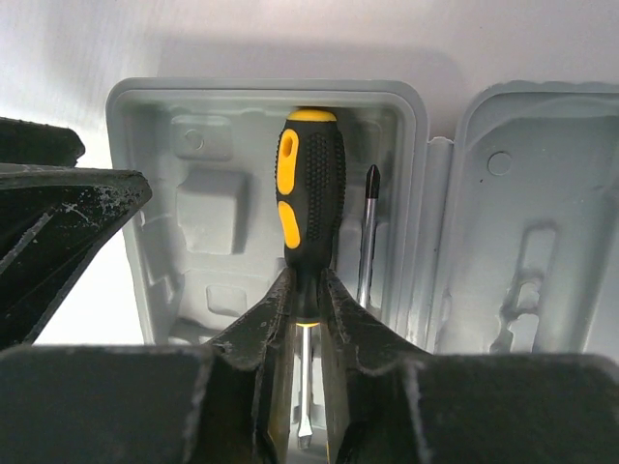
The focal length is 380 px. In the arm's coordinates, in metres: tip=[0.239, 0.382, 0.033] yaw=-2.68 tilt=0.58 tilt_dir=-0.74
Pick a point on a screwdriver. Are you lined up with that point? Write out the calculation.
Screwdriver: pixel (310, 163)
Spot straight below the gripper: (307, 274)
Error right in the image ~ 0.002 m
Error up in the image ~ 0.044 m
Image right, in the arm's axes = (cos(yaw), sin(yaw)) = (cos(-2.68), sin(-2.68)) = (-0.895, -0.445)
Image up, in the arm's axes = (-sin(yaw), cos(yaw)) = (0.445, -0.895)
Move = error right * image right + error up * image up = 0.002 * (-0.895, -0.445) + 0.044 * (0.445, -0.895) = (0.018, -0.040) m
Target = tip + move = (0.239, 0.382) + (0.018, -0.040) = (0.257, 0.342) m
Distance to move = sqrt(0.018**2 + (-0.040)**2) = 0.044 m
Lined up (within 0.02 m)? 0.044 >= 0.02, so no
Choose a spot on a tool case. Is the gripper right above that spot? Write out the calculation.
Tool case: pixel (497, 256)
Spot straight below the gripper: (307, 274)
Error right in the image ~ 0.073 m
Error up in the image ~ 0.006 m
Image right, in the arm's axes = (cos(yaw), sin(yaw)) = (cos(-2.68), sin(-2.68)) = (-0.895, -0.445)
Image up, in the arm's axes = (-sin(yaw), cos(yaw)) = (0.445, -0.895)
Move = error right * image right + error up * image up = 0.073 * (-0.895, -0.445) + 0.006 * (0.445, -0.895) = (-0.063, -0.038) m
Target = tip + move = (0.239, 0.382) + (-0.063, -0.038) = (0.176, 0.344) m
Distance to move = sqrt((-0.063)**2 + (-0.038)**2) = 0.074 m
Lined up (within 0.02 m)? 0.074 >= 0.02, so no
